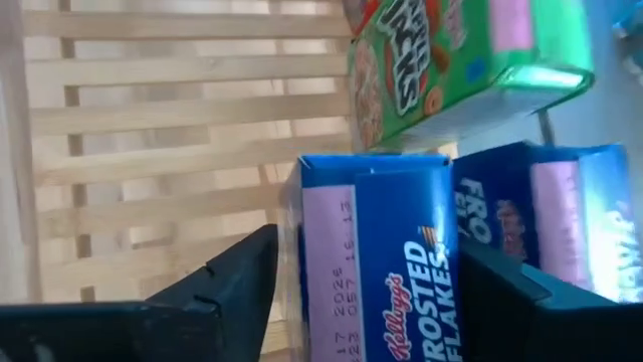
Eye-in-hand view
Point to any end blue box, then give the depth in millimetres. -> [377, 272], 78mm
